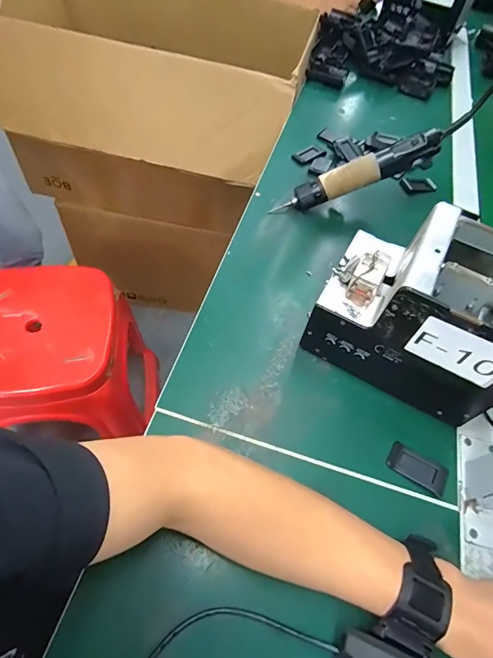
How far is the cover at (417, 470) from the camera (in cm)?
36.7
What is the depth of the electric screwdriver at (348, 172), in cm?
51.9
